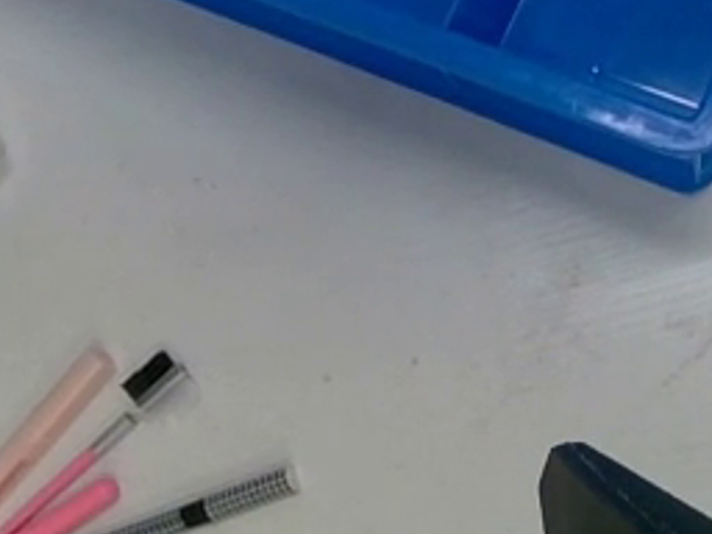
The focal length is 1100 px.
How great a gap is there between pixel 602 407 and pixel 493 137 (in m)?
0.100

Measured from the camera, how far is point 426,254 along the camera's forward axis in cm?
39.4

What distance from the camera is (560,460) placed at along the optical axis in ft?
0.474

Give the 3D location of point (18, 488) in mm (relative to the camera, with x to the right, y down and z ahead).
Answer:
(-136, 89, 431)

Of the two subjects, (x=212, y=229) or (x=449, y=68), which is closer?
(x=449, y=68)

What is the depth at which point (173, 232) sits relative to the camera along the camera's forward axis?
425mm

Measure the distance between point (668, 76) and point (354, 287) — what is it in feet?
0.419

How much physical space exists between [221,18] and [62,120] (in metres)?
0.078

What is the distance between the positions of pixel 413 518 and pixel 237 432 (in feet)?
0.240

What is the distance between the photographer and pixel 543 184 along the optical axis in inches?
15.15

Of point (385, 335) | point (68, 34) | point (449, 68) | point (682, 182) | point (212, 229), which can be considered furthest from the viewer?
point (68, 34)

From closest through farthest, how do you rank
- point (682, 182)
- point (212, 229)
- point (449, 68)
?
1. point (449, 68)
2. point (682, 182)
3. point (212, 229)

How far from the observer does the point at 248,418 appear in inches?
15.99

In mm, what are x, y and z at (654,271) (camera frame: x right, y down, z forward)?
(98, 2, 371)

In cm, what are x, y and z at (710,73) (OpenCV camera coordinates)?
(11.4, -6.2, 36.6)

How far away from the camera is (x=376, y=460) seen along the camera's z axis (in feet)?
1.279

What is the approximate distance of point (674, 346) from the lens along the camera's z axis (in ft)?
1.200

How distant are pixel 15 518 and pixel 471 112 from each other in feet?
0.779

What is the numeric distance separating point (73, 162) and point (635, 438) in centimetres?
24.1

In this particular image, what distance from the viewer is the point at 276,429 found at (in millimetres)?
402

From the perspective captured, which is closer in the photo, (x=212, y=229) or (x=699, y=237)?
(x=699, y=237)

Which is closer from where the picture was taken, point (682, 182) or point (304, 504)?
point (682, 182)

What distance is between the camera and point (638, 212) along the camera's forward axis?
375 millimetres
